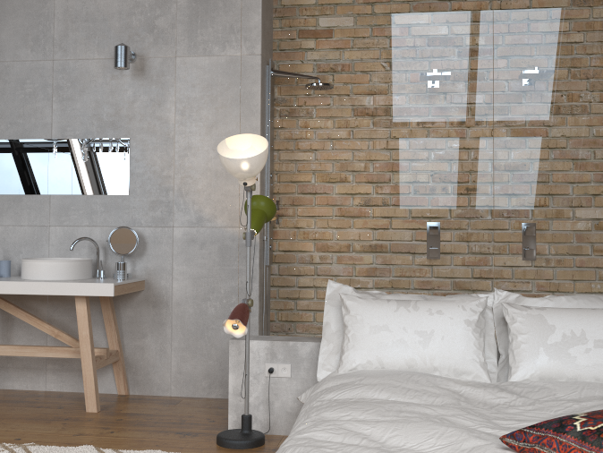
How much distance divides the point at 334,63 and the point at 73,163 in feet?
6.52

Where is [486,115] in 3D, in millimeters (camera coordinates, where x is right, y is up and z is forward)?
(1007, 608, 4323)

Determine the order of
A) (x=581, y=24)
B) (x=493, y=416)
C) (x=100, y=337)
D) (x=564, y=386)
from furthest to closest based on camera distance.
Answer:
1. (x=100, y=337)
2. (x=581, y=24)
3. (x=564, y=386)
4. (x=493, y=416)

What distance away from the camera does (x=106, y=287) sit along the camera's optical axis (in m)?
4.68

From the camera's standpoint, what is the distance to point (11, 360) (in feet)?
17.6

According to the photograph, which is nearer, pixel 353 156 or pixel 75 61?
pixel 353 156

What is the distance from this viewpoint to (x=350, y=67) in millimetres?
4426

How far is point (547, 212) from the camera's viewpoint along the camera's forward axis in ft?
14.0

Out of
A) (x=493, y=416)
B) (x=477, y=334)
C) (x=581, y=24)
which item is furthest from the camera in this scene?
(x=581, y=24)

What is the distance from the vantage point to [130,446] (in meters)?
4.00

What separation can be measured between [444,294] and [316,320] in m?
0.72

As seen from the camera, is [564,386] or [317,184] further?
[317,184]

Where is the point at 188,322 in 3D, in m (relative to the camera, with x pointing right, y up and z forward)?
(-0.74, -0.63, 5.20)

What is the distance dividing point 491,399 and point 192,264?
2416mm

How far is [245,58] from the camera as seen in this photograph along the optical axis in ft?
14.8

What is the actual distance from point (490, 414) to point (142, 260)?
278 centimetres

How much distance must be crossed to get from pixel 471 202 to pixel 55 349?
8.96 feet

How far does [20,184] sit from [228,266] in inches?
61.1

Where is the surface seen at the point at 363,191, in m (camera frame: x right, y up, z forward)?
(0.35, 0.20, 4.41)

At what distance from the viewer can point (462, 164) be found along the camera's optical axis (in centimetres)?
434

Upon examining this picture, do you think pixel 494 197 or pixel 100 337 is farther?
pixel 100 337

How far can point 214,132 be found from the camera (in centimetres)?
518

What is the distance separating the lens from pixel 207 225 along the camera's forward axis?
5.18m
